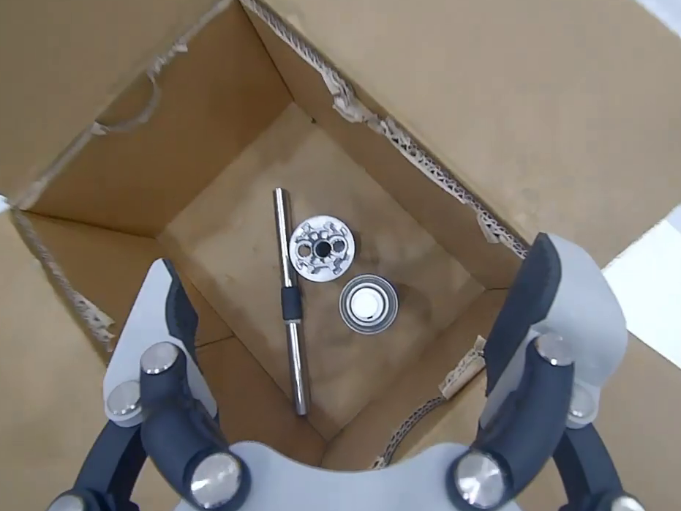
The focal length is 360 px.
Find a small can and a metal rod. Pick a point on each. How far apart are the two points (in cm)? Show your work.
Small can: pixel (366, 299), depth ≈ 34.4 cm
Metal rod: pixel (292, 312), depth ≈ 34.7 cm
Gap in the image plane ≈ 7.4 cm
Depth gap = 34.7 − 34.4 = 0.3 cm
Total distance = √(gap in the image plane² + depth gap²) = √(7.4² + 0.3²) = 7.4 cm
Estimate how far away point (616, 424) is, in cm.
16.3
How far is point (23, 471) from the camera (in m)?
0.201
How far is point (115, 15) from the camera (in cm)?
22.1
